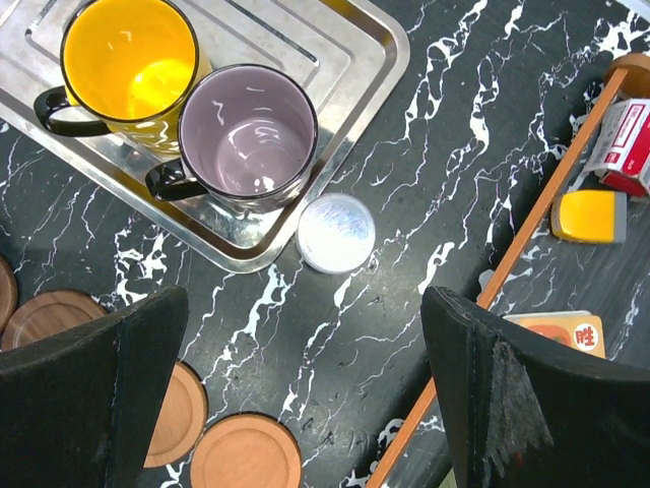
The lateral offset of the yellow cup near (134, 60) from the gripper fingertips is 13.9 cm left.
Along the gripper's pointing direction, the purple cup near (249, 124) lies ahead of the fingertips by 20.1 cm.
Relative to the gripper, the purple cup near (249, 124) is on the left.
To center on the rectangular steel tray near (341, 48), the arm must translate right.
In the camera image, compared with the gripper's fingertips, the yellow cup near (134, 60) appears higher.
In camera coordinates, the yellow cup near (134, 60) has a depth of 31.1 cm.
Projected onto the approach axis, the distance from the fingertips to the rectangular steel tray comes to 27.5 cm.
